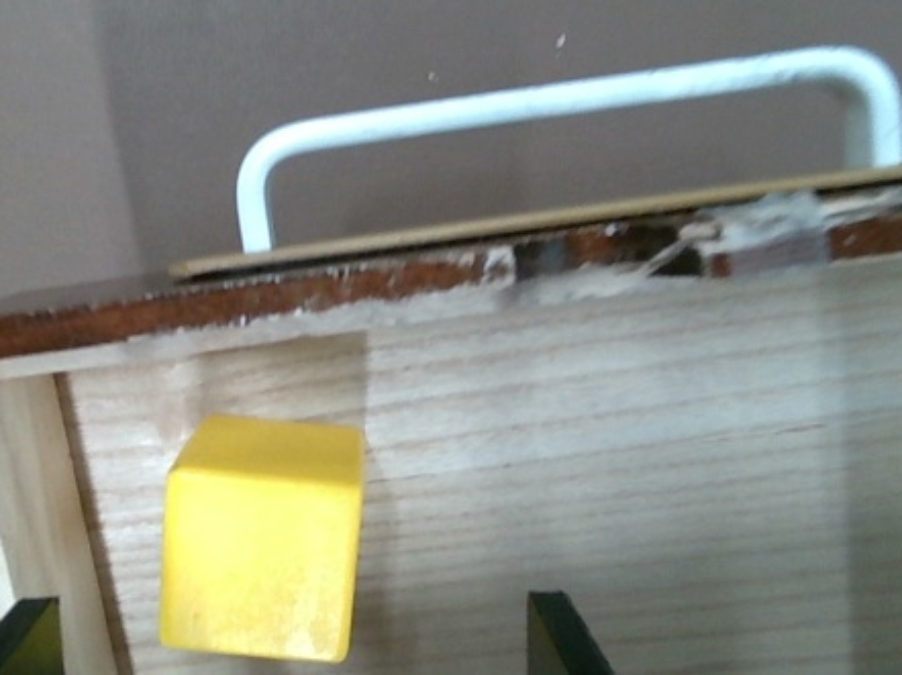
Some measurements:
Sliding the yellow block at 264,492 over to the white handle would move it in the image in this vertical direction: up.
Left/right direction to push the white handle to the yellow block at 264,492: left.
